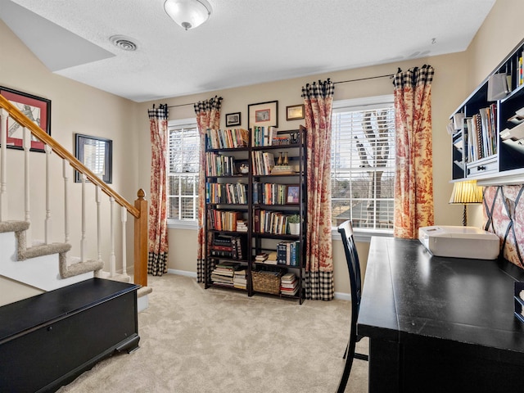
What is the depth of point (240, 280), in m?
3.379
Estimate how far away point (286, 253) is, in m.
3.109
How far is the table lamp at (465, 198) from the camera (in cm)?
213.7
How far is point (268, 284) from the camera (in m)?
3.217
